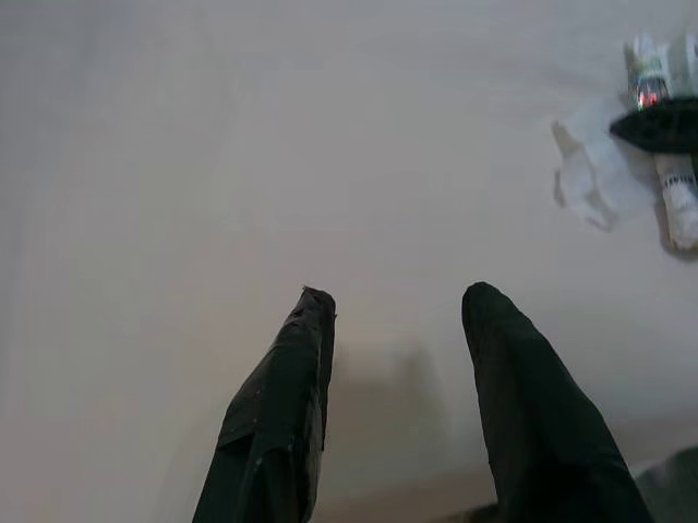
**Question:** Which object lies further away from the lens, the point at x=589, y=246 or the point at x=507, y=348?
**Answer:** point at x=589, y=246

**Question:** how far behind the point at x=229, y=439, depth-wise, is the point at x=674, y=268? (in mm) Digits only.
**Answer:** 141

**Question:** Distance of the point at x=682, y=102 from the lens? (in mm) Digits only.
**Answer:** 222

